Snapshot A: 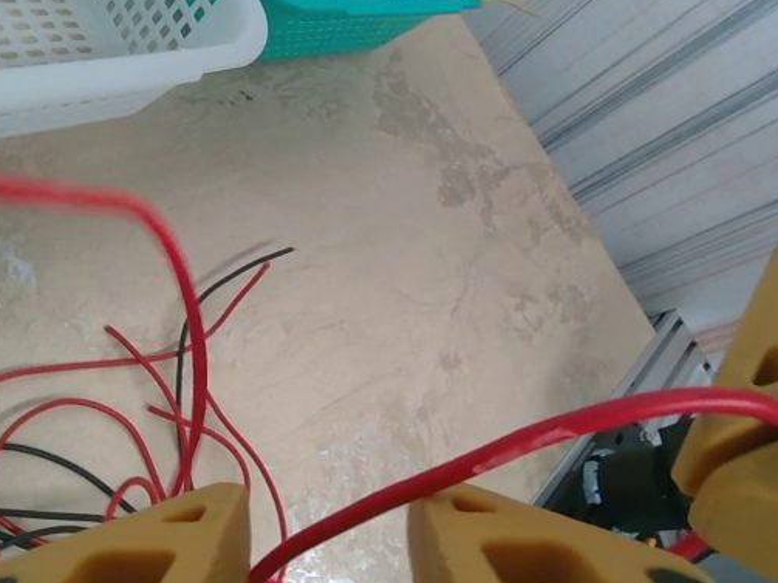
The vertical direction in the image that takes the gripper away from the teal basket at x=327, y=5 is down.
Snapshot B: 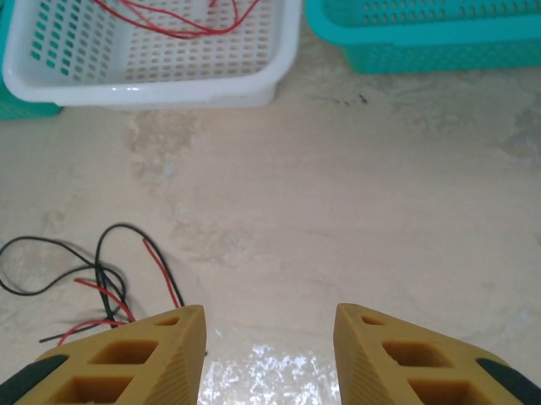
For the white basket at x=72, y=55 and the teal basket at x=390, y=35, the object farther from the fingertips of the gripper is the white basket.
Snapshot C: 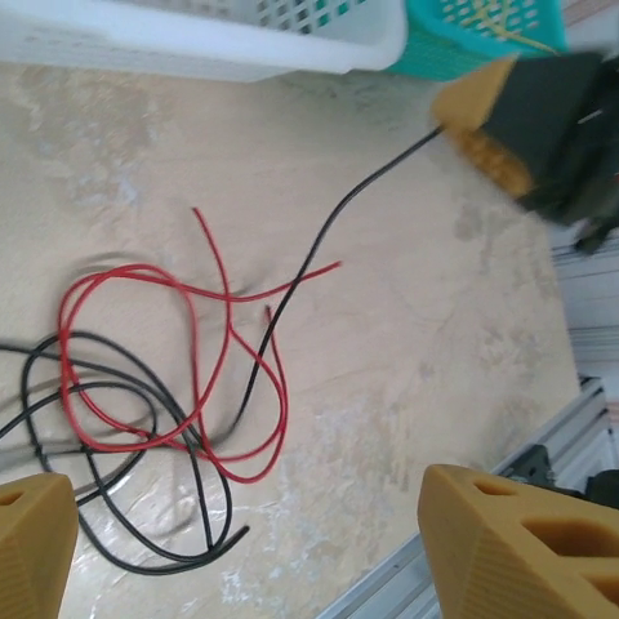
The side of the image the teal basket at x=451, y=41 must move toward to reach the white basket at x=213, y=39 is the left.
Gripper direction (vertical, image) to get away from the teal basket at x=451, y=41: down.
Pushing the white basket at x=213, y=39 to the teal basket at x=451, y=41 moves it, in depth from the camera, farther
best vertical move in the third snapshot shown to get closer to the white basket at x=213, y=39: up
